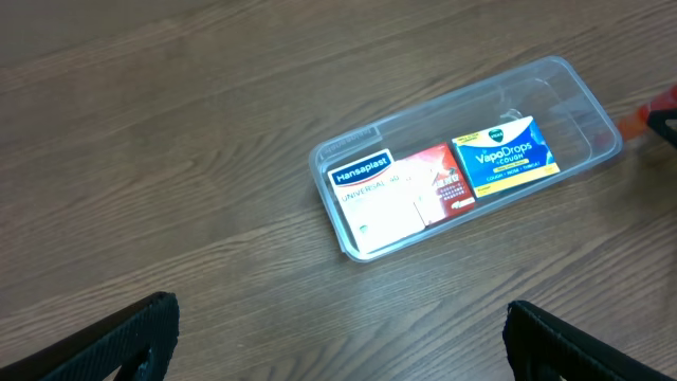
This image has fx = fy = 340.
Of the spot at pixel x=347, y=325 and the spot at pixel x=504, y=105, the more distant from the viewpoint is the spot at pixel x=504, y=105.
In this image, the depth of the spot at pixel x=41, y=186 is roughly 460 millimeters.
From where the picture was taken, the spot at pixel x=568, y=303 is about 409 millimeters away.
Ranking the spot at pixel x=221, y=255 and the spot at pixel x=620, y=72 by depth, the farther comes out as the spot at pixel x=620, y=72.
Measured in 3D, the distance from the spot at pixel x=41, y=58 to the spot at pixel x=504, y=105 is 694 millimeters.
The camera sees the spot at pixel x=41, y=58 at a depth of 520 millimeters.
